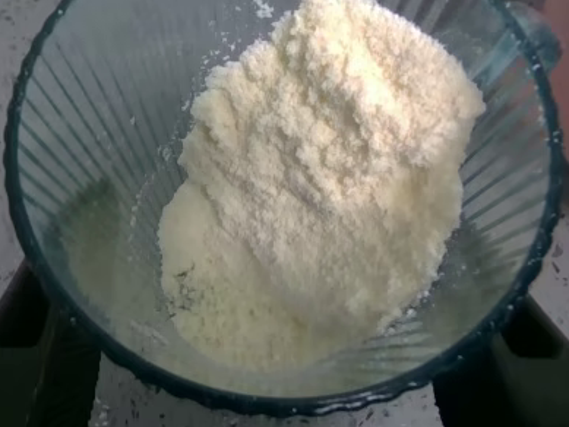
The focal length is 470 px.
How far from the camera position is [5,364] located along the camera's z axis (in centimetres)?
7.1

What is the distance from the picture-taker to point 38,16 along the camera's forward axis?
0.218 meters

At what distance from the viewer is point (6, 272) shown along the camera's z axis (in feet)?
0.550

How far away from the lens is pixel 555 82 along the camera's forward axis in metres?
0.170

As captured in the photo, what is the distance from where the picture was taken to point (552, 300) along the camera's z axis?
18.9cm

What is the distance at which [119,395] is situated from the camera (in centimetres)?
15.6

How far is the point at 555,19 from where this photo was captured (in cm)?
16.6

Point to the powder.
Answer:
[319, 182]
